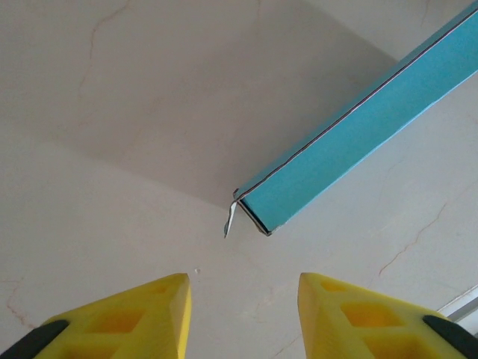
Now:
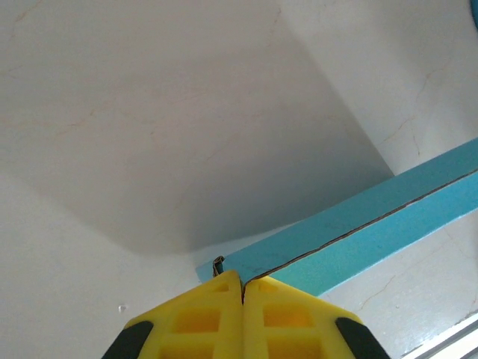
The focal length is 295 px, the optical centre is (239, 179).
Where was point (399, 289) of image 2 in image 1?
[456, 215]
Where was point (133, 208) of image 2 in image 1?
[186, 193]
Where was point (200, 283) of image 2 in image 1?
[253, 241]
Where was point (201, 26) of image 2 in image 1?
[199, 40]
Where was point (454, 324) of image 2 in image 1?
out of view
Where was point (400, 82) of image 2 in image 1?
[397, 16]
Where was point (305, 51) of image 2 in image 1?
[291, 26]
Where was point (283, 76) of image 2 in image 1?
[277, 54]
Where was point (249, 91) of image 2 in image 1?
[251, 76]
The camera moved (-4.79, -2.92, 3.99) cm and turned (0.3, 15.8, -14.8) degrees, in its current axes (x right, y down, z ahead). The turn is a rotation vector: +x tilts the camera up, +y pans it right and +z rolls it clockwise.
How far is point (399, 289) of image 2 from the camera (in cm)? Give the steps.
Match in image 1: (456, 215)
Lens distortion: small
With the camera's turn undone = (456, 215) rotated by (-0.3, -15.8, 14.8) degrees = (337, 249)
Parallax in x = 337 − 399 = -62 px
Pixels from centre = 337 − 239 = 98 px
Depth = (focal length × move right − pixels from centre × move ahead) / parallax = (295 × (-4.79) − 98 × 3.99) / (-62) = (-1413.05 − 391.02) / (-62) = -1804.07 / (-62) = 29.1 cm
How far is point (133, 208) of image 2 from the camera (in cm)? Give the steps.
Match in image 1: (186, 193)
Lens distortion: small
With the camera's turn undone = (186, 193) rotated by (-0.3, -15.8, 14.8) degrees = (94, 169)
Parallax in x = 94 − 133 = -39 px
Pixels from centre = 94 − 239 = -145 px
Depth = (focal length × move right − pixels from centre × move ahead) / parallax = (295 × (-4.79) − (-145) × 3.99) / (-39) = (-1413.05 − (-578.55)) / (-39) = -834.5 / (-39) = 21.4 cm
